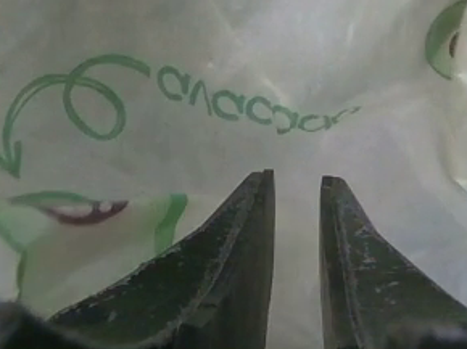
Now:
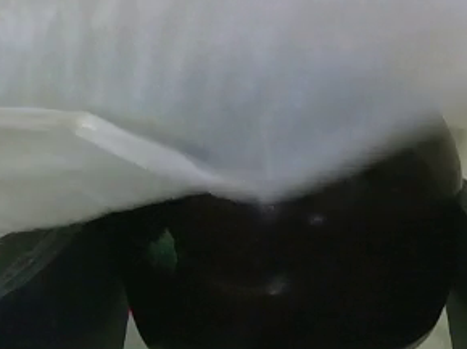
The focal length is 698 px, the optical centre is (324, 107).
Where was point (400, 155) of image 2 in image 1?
moved
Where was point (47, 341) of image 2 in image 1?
on the gripper
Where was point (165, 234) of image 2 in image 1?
moved
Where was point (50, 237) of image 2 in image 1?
on the gripper
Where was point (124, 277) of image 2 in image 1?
on the gripper
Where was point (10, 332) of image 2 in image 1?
on the gripper
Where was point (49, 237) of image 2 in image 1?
on the gripper
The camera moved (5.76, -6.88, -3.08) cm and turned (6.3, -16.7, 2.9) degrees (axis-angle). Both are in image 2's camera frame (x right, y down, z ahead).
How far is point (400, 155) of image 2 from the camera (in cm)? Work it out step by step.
Match in image 1: it moved, so can't triangulate
Depth ≈ 11.9 cm
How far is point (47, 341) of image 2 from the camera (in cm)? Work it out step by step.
Match in image 1: it moves with the camera, so can't triangulate
Depth ≈ 9.2 cm
